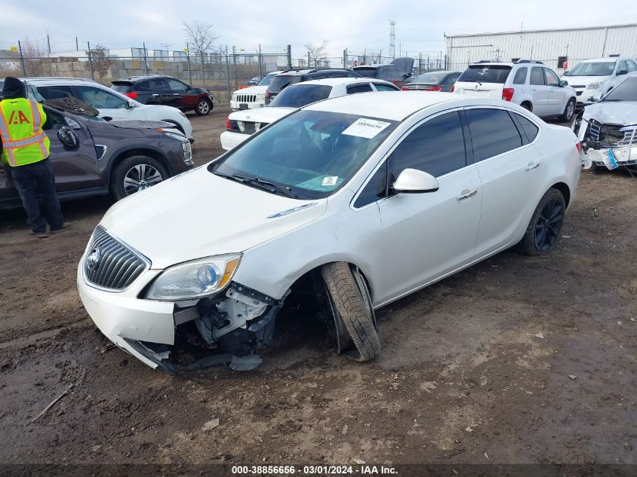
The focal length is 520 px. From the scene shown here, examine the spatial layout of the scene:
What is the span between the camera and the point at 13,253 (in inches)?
228

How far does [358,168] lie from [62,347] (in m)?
2.55

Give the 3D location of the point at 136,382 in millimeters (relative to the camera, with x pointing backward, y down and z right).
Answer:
(-3366, 936, -1184)

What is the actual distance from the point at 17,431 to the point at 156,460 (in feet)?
2.92

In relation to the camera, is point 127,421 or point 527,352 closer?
point 127,421

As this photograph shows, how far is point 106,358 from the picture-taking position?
3649 millimetres

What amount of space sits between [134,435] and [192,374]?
0.59 m

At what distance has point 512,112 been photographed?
4.87 meters

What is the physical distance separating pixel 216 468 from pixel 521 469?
155cm

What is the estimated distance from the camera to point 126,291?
3116 millimetres

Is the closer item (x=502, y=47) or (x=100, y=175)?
(x=100, y=175)

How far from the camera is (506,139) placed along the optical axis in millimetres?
4685

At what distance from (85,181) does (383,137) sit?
470 cm

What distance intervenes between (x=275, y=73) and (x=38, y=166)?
1409 centimetres

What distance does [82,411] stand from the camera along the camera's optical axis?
10.2 ft

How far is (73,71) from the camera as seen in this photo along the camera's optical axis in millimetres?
27444

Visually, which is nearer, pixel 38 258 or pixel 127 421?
pixel 127 421

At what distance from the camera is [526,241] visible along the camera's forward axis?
518 centimetres

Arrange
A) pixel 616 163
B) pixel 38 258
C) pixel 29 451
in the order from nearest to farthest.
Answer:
1. pixel 29 451
2. pixel 38 258
3. pixel 616 163

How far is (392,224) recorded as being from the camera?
144 inches

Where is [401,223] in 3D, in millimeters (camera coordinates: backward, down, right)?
(-3719, -108, 593)

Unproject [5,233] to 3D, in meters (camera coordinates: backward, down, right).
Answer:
(-6.48, -0.06, -3.91)

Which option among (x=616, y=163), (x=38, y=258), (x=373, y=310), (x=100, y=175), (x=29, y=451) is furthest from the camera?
(x=616, y=163)
